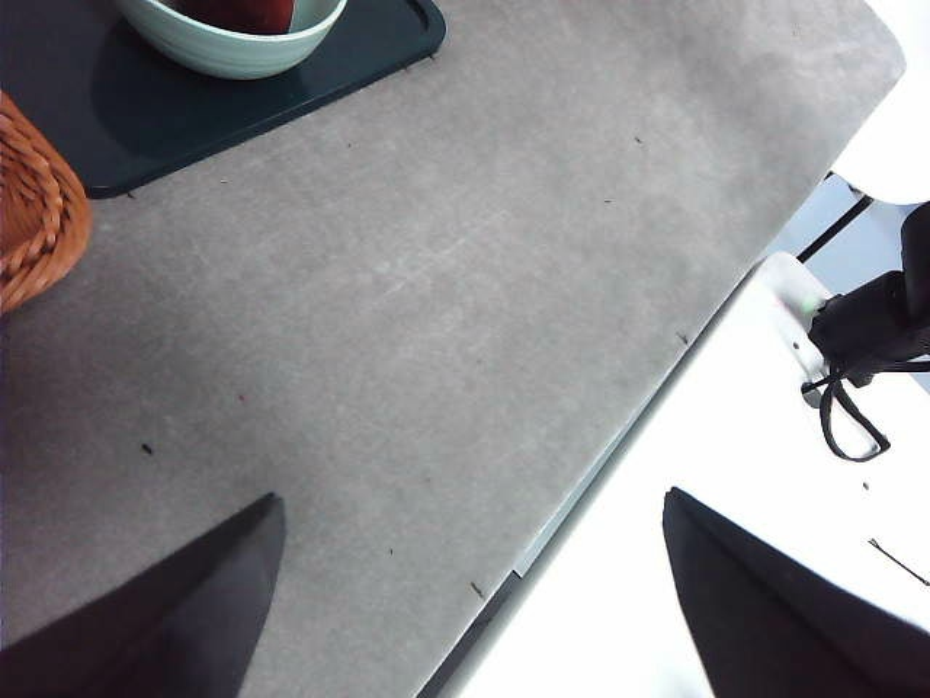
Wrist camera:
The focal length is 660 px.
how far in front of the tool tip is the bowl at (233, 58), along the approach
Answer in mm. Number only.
241

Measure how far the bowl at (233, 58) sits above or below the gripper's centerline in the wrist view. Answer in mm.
90 up

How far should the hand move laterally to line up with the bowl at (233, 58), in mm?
117 to the left

